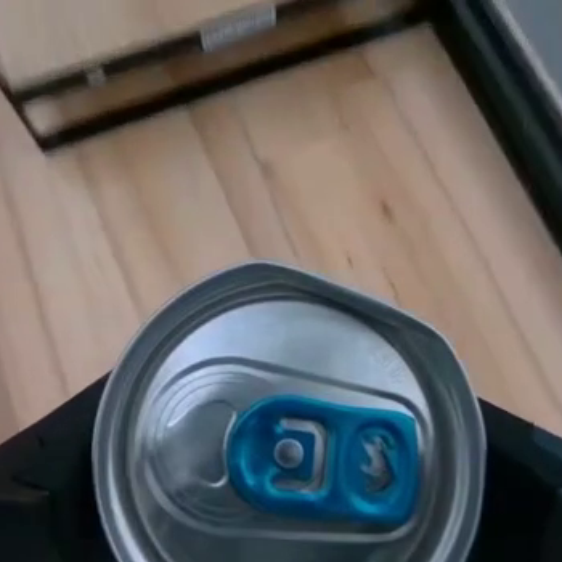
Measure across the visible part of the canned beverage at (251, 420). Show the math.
Real span ≈ 5.4 cm
Edges: (97, 420), (480, 420)
Span in the image = 480 - 97 = 383 px
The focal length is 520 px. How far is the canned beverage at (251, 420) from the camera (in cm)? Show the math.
Distance from the camera = focal length × real span / span in the image = 520 × 5.4 / 383 = 7.3 cm
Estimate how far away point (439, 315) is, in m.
0.23
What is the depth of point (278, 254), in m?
0.24
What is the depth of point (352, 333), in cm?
7.7
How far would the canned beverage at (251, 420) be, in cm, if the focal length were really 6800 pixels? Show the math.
Distance from the camera = focal length × real span / span in the image = 6800 × 5.4 / 383 = 95.9 cm
